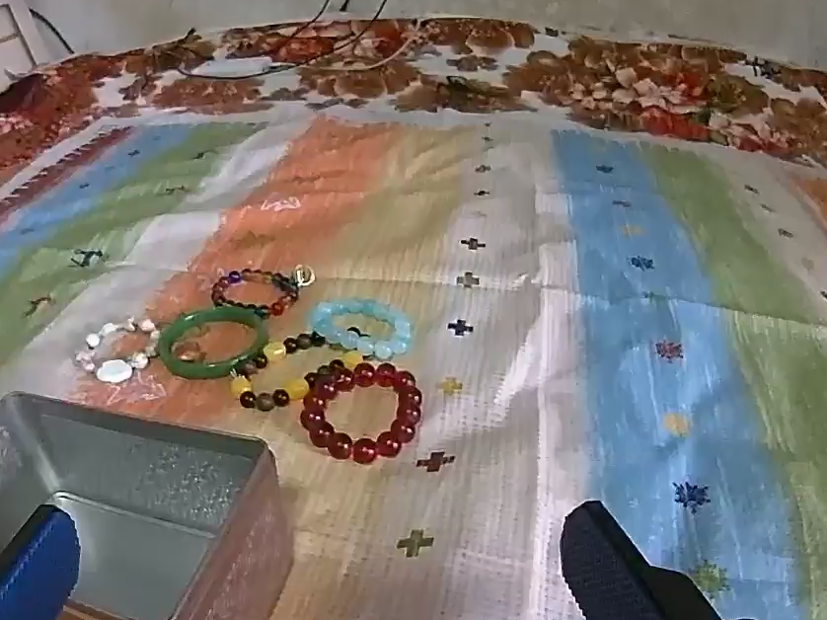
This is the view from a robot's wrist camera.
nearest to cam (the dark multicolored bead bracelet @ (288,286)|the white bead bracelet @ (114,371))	The white bead bracelet.
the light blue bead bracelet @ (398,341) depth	15 in.
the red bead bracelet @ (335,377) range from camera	14 in.
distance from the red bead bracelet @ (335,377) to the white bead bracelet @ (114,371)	6 in.
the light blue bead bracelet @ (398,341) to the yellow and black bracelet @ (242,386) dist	4 in.
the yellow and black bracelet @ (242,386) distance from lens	14 in.
